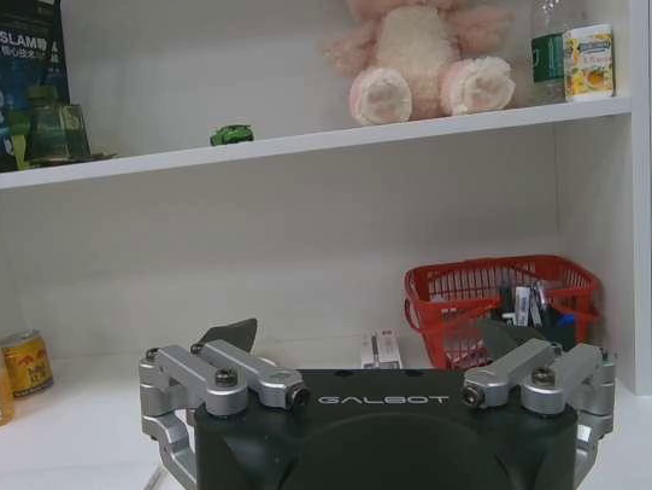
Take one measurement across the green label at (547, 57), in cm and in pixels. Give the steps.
True size ≈ 5.4 cm
Endpoints: (546, 35), (549, 80)
Size in pixels = √((549 - 546)² + (80 - 35)²) = 45 px
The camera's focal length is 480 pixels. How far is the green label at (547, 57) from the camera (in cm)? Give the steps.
Depth = focal length · true size / size in pixels = 480 · 5.4 / 45 = 57.6 cm
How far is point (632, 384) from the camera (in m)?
0.56
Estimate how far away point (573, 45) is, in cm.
52.4
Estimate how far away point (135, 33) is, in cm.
76.2
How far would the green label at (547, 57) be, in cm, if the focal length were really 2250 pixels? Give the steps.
Depth = focal length · true size / size in pixels = 2250 · 5.4 / 45 = 270.0 cm
